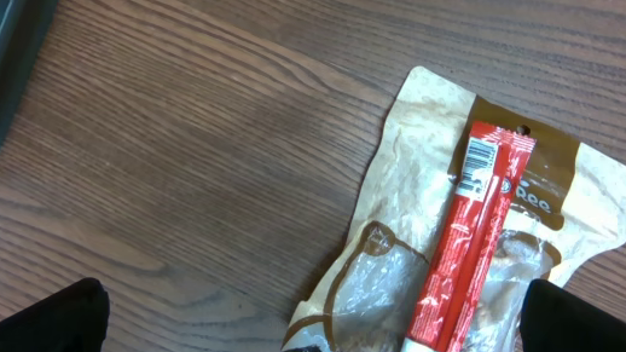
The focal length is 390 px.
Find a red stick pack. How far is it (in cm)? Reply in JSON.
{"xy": [499, 149], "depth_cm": 21.4}
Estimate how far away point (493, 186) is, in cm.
21.2
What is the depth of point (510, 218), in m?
0.219
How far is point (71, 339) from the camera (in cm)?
8.0
